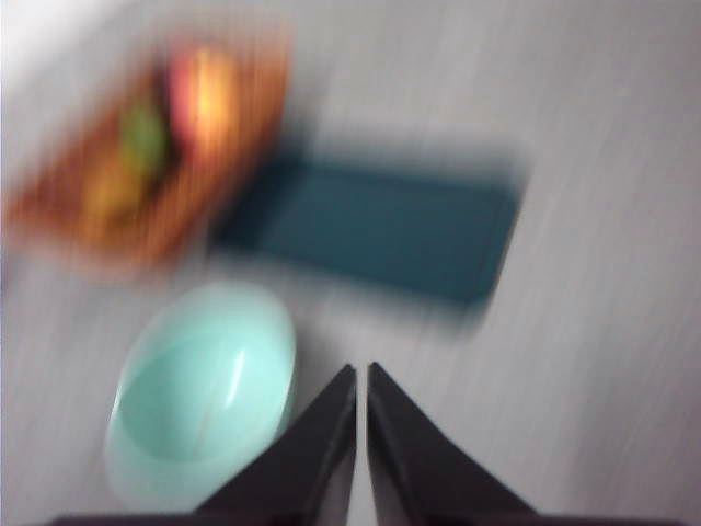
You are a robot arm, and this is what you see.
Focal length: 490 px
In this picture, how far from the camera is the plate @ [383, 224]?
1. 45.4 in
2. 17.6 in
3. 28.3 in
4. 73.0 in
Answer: 2.
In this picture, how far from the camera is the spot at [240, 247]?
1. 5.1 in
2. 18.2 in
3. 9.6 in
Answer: 2.
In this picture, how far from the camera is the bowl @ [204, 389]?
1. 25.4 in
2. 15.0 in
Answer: 2.
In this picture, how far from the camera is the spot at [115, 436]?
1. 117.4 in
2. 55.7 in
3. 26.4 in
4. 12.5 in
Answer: 4.
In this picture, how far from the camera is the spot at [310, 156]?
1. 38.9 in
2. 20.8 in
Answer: 2.
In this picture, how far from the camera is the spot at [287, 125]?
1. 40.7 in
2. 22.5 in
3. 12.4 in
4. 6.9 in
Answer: 2.
